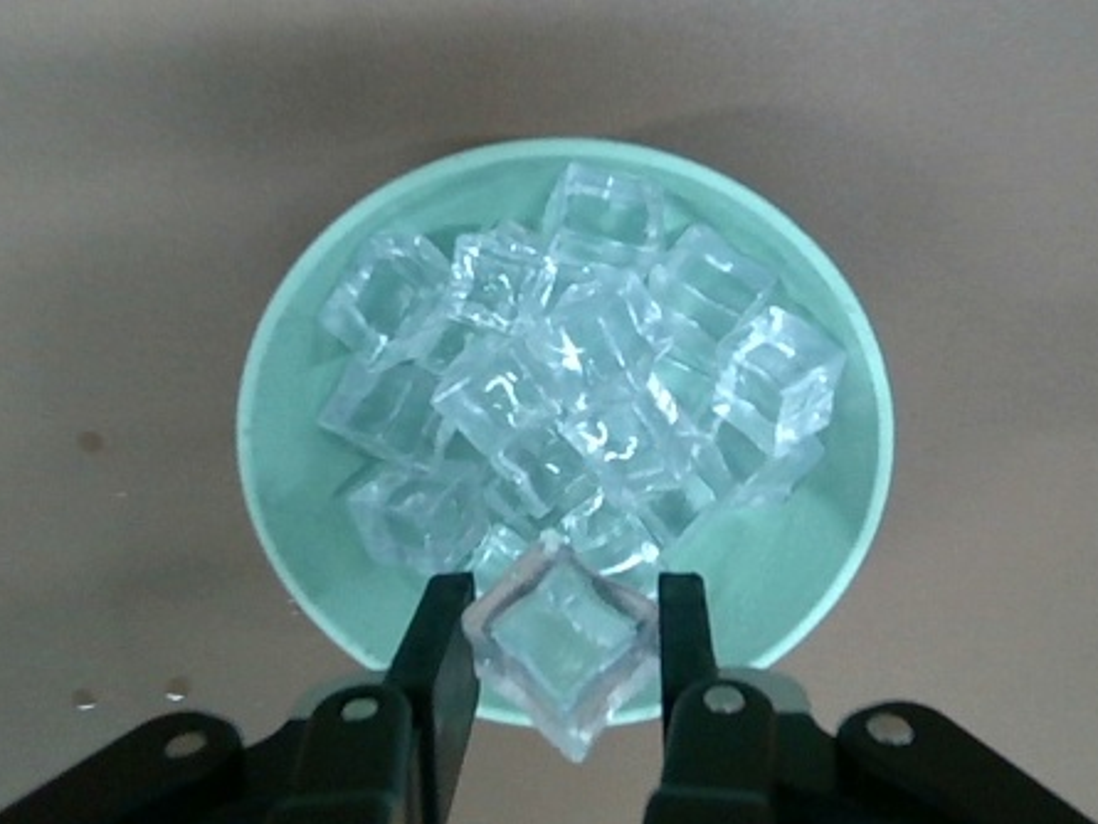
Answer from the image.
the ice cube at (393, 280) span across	1.9 cm
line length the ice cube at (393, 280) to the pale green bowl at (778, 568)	10.5 cm
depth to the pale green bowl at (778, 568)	21.1 cm
